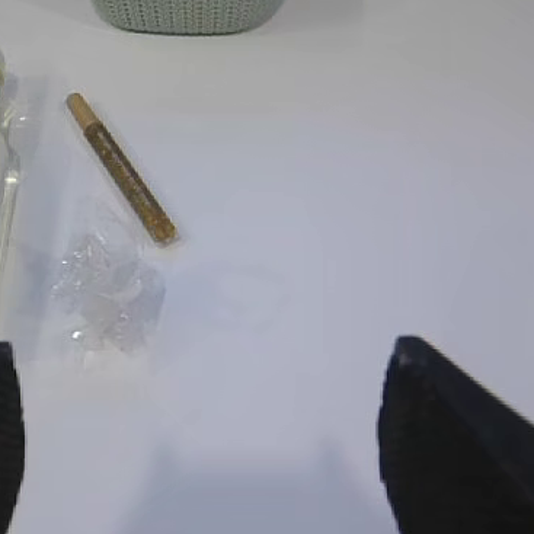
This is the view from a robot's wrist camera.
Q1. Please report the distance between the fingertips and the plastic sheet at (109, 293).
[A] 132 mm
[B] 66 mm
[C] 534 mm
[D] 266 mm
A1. D

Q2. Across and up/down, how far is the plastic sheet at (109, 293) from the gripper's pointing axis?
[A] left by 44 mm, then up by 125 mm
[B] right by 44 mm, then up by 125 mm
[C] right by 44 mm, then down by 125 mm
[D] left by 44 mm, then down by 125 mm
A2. D

